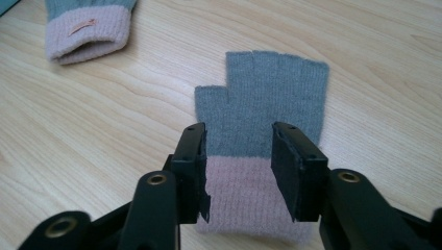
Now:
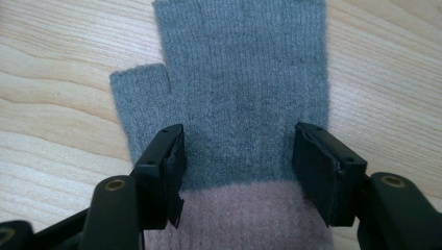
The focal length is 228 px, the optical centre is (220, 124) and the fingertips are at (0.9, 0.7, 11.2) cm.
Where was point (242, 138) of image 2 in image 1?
[267, 132]
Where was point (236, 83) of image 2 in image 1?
[267, 103]
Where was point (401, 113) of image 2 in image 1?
[371, 141]
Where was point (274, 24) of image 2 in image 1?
[296, 75]
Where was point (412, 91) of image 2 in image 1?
[380, 129]
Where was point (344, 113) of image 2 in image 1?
[333, 134]
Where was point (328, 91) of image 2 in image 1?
[323, 118]
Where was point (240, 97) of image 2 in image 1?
[269, 111]
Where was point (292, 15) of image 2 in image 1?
[307, 71]
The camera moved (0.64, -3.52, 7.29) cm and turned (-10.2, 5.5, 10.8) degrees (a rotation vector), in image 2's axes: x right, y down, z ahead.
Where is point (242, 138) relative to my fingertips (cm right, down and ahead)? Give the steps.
In image 1: (267, 132)
Lens distortion: small
Without the rotation = (267, 132) rotated by (10.2, -5.5, -10.8) degrees = (242, 85)
Shift in y = 85 - 138 = -53 px
Pixels from centre = 85 - 124 = -39 px
Depth = (focal length · move down - pixels from centre · move ahead) / shift = (228 · (-3.52) - (-39) · 7.29) / (-53) = (-802.56 - (-284.31)) / (-53) = -518.25 / (-53) = 9.8 cm
Right of the camera = (x - centre x) · depth / focal length = (242 - 220) · 9.8 / 228 = 0.9 cm
Down from the camera = (y - centre y) · depth / focal length = (138 - 124) · 9.8 / 228 = 0.6 cm
Offset = (right, down, depth) - fingertips = (0.9, 0.6, 9.8) - (0.9, 0.7, 11.2) = (0.0, -0.1, -1.4) cm
Between the fingers? yes
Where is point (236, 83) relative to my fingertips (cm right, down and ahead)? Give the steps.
In image 1: (267, 103)
Lens distortion: small
Without the rotation = (267, 103) rotated by (10.2, -5.5, -10.8) degrees = (237, 55)
Shift in y = 55 - 83 = -28 px
Pixels from centre = 55 - 124 = -69 px
Depth = (focal length · move down - pixels from centre · move ahead) / shift = (228 · (-3.52) - (-69) · 7.29) / (-28) = (-802.56 - (-503.01)) / (-28) = -299.55 / (-28) = 10.7 cm
Right of the camera = (x - centre x) · depth / focal length = (236 - 220) · 10.7 / 228 = 0.8 cm
Down from the camera = (y - centre y) · depth / focal length = (83 - 124) · 10.7 / 228 = -1.9 cm
Offset = (right, down, depth) - fingertips = (0.8, -1.9, 10.7) - (0.9, 0.7, 11.2) = (-0.1, -2.6, -0.5) cm
Between the fingers? no
